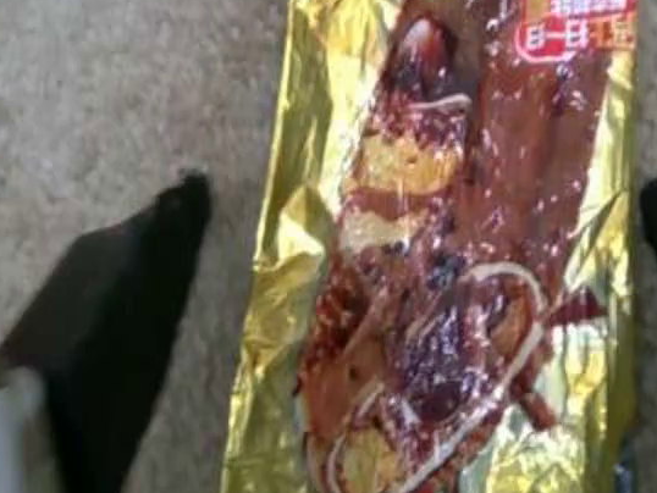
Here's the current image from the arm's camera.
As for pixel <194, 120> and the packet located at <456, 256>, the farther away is pixel <194, 120>.
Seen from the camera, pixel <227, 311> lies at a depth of 0.133 metres.
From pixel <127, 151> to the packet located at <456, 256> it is 0.080 metres.
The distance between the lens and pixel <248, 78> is 0.143 metres.
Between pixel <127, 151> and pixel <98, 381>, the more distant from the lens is pixel <127, 151>.
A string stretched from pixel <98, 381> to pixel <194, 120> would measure 0.068 metres.
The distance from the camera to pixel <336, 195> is 0.120 metres.
